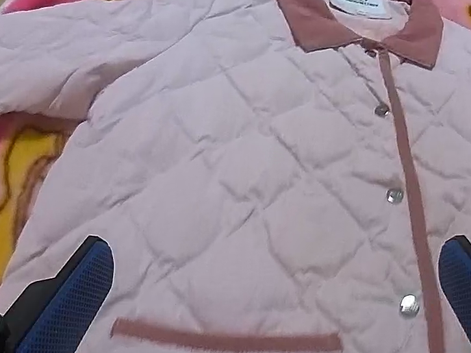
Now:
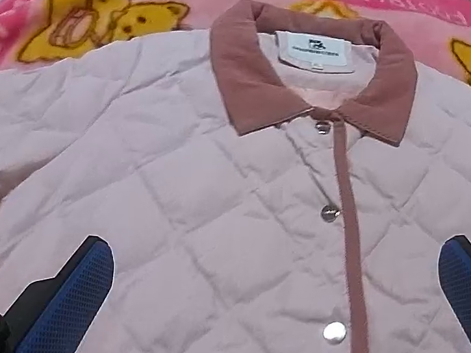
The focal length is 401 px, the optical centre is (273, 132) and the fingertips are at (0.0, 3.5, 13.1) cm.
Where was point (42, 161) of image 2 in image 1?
[141, 60]
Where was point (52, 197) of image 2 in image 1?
[152, 86]
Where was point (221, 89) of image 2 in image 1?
[288, 19]
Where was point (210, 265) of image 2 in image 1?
[290, 139]
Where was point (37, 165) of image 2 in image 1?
[137, 62]
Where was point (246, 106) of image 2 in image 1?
[309, 31]
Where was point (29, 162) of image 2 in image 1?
[130, 60]
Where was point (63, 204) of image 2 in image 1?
[163, 91]
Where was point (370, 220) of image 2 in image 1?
[414, 119]
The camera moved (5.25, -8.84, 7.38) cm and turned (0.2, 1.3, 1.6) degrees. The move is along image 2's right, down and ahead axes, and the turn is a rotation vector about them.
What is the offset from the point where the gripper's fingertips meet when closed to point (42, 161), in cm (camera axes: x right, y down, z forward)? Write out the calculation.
In image 1: (141, 60)
Lens distortion: too large to triangulate
Depth ~ 29.3 cm
Right of the camera ~ -19.2 cm
Down from the camera ~ 2.4 cm
From the fingertips = (right, down, depth) - fingertips = (-19.2, 2.4, 29.3) - (0.0, 3.5, 13.1) = (-19.2, -1.1, 16.2) cm
Would closing now pinch that exact spot? no
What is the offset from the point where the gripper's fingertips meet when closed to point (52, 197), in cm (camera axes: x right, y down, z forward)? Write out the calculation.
In image 1: (152, 86)
Lens distortion: too large to triangulate
Depth ~ 27.7 cm
Right of the camera ~ -17.4 cm
Down from the camera ~ 5.1 cm
From the fingertips = (right, down, depth) - fingertips = (-17.4, 5.1, 27.7) - (0.0, 3.5, 13.1) = (-17.4, 1.6, 14.6) cm
Would closing now pinch that exact spot? no
